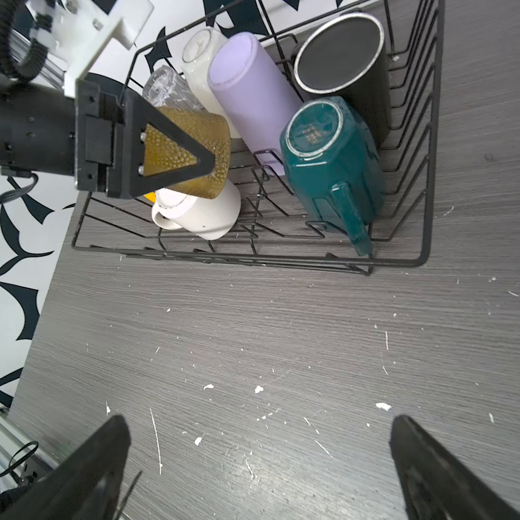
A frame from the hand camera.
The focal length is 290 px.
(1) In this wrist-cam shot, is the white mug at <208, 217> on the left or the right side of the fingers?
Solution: It's left for the white mug at <208, 217>.
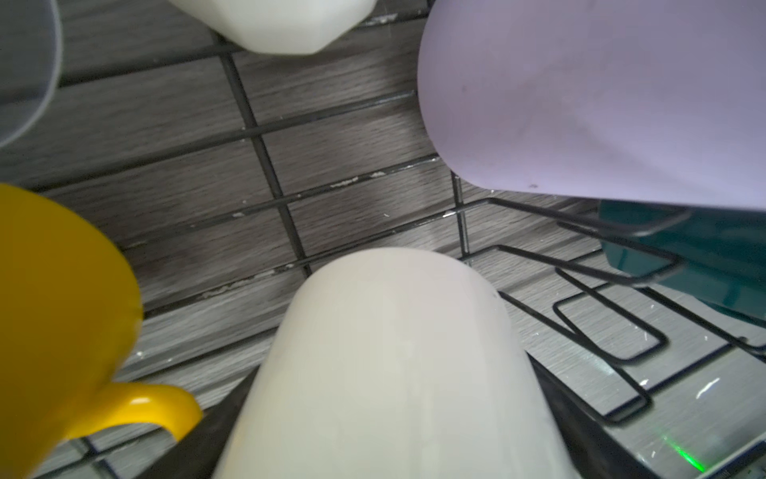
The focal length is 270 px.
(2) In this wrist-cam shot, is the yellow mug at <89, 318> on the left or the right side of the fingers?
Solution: It's left for the yellow mug at <89, 318>.
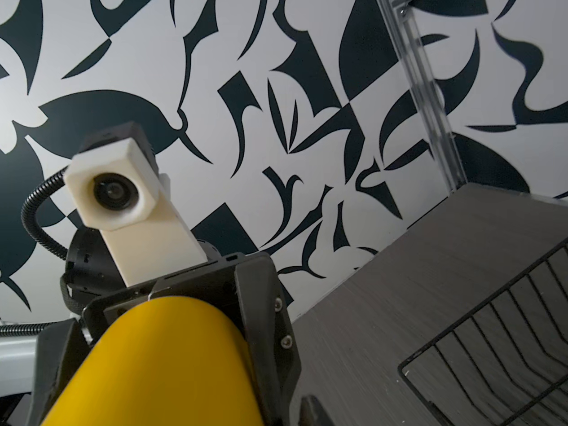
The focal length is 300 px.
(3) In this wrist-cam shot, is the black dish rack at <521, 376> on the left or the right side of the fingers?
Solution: It's right for the black dish rack at <521, 376>.
